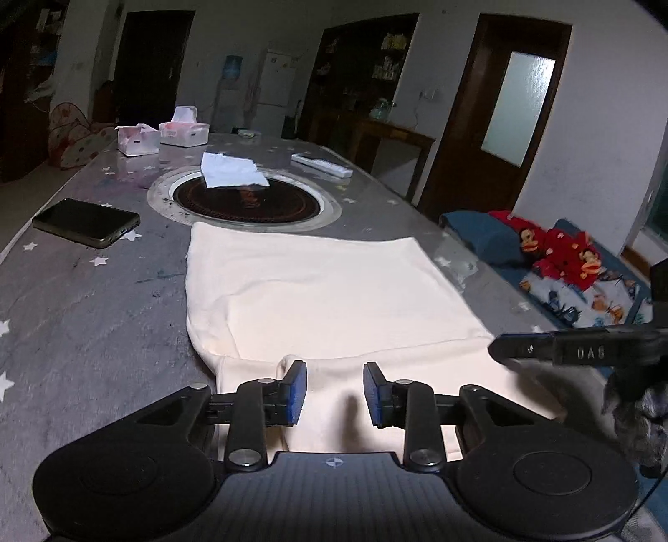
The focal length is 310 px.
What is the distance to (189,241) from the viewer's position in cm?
30.7

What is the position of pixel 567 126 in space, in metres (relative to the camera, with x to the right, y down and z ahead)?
(1.409, -1.021, 1.283)

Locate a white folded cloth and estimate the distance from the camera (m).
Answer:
[230, 171], 0.528 m

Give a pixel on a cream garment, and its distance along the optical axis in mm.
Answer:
[326, 292], 281 mm

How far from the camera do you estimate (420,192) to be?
2.53 m

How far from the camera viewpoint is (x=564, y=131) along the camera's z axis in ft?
4.30

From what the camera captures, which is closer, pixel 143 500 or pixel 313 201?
pixel 143 500

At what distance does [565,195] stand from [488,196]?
2.491 feet

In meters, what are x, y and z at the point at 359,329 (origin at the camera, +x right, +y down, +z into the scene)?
(0.019, 0.029, 0.251)

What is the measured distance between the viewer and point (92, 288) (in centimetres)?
20.9

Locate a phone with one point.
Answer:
(86, 221)

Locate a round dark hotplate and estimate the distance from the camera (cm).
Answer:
(246, 200), 44.5 cm

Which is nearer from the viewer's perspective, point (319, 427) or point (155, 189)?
point (319, 427)

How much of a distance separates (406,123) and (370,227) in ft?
8.56

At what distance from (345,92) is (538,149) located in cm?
278.0

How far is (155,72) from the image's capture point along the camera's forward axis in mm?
2966

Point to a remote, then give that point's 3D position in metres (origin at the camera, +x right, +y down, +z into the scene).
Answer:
(322, 165), at (-0.033, -0.299, 0.680)

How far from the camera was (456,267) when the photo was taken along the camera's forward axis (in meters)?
0.43

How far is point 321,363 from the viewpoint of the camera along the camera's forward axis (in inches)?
7.60

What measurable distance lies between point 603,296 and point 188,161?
1.71 metres

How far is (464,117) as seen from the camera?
6.765 ft

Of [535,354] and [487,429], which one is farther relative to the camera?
[535,354]
